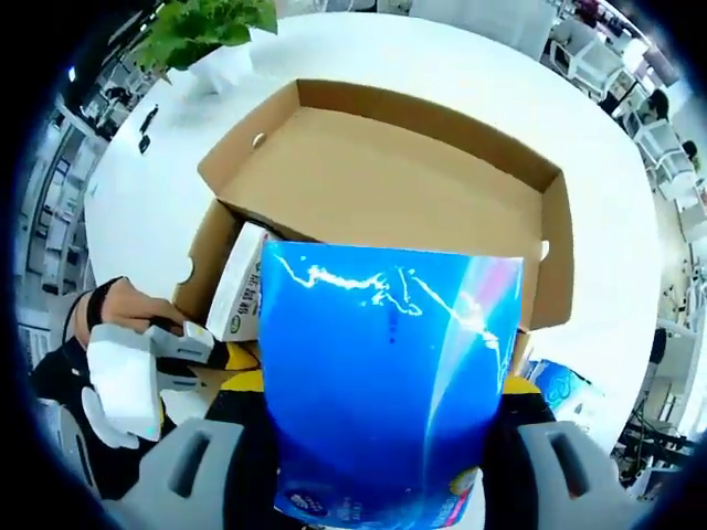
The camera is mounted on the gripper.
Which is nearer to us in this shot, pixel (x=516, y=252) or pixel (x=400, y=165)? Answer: pixel (x=516, y=252)
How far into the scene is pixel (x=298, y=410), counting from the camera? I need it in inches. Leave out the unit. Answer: 2.5
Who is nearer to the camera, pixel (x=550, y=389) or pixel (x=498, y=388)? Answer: pixel (x=498, y=388)
